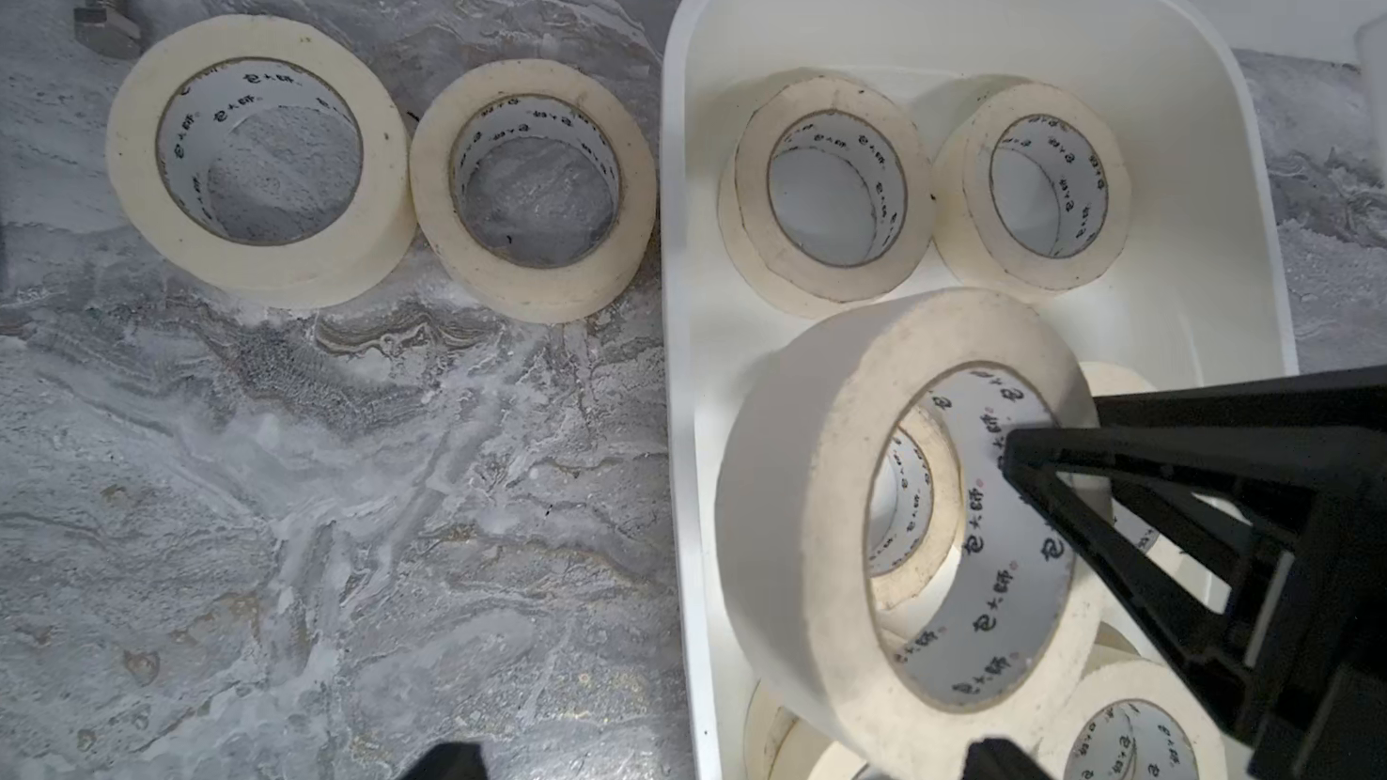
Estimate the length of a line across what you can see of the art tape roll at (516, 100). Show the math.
Real span ~ 11.9 cm
Opposite edges: (534, 59), (534, 320)
Span in pixels = 320 - 59 = 261 px
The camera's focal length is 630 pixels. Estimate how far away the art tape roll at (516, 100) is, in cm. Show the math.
Distance = focal length * real span / span in pixels = 630 * 11.9 / 261 = 28.7 cm
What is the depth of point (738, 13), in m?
0.30
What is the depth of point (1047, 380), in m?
0.18
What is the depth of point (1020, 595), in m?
0.19
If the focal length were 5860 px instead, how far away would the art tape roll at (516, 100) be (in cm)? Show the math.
Distance = focal length * real span / span in pixels = 5860 * 11.9 / 261 = 267.2 cm
